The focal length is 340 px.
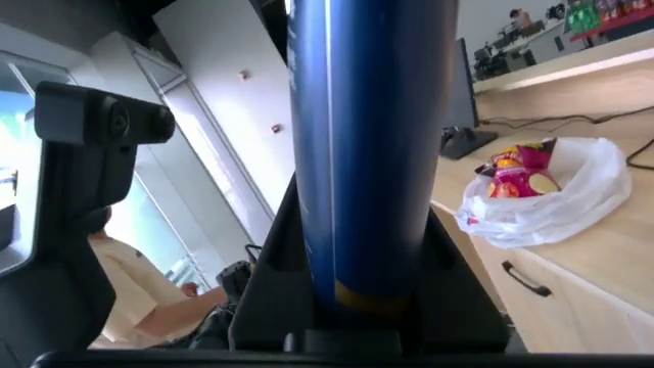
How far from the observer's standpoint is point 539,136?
102.1cm

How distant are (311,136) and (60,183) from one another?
0.222 meters

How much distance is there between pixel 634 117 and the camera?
0.780m

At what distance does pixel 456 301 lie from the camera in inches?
2.80

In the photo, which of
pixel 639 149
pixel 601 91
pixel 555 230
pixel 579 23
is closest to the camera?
pixel 555 230

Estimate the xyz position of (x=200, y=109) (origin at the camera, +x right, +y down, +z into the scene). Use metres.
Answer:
(-1.498, -0.897, 4.042)

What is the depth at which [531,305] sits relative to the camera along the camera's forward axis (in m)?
0.718

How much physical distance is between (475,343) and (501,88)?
124.0 cm

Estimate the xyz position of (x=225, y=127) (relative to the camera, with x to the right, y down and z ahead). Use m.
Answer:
(-1.223, -0.699, 4.117)

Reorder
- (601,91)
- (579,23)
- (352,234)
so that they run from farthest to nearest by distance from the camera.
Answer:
(579,23)
(601,91)
(352,234)

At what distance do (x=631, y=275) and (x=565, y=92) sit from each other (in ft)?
2.452

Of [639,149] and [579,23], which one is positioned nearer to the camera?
[639,149]

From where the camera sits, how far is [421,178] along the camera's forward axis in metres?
0.058

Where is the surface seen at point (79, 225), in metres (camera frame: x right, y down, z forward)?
(-0.168, 0.028, 0.229)

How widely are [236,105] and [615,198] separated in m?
3.972

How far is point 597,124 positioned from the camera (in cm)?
85.9

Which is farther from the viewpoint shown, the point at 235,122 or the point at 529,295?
the point at 235,122

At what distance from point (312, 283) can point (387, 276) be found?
0.059 ft

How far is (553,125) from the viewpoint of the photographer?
40.55 inches

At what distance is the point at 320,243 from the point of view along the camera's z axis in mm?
65

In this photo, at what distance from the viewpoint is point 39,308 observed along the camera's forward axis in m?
0.217

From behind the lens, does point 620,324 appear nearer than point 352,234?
No

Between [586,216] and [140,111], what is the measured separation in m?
0.628
